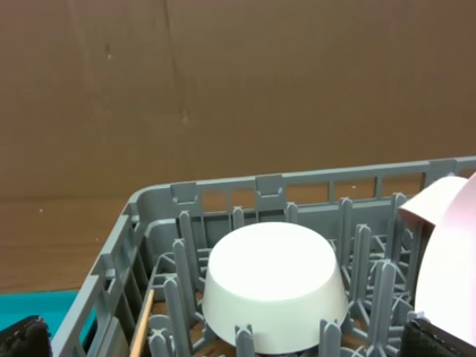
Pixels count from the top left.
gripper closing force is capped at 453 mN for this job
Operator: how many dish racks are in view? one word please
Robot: one
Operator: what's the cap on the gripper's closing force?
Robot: 453 mN
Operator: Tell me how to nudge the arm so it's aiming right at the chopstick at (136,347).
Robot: 0.071 m to the left; 0.159 m down
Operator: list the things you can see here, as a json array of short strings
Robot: ["grey dish rack", "upside-down white bowl or cup", "white and pinkish item at the right edge", "thin wooden stick", "teal object", "brown surface", "dark gripper tips"]
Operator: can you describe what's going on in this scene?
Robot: a grey plastic dish rack sits in front of a plain brown surface, with an upside-down white bowl or cup resting between its prongs. another white and pinkish piece leans in at the right edge, and a thin wooden stick lies in the rack on the left. there's also a bit of teal at the lower left, and dark gripper tips show in the bottom corners.
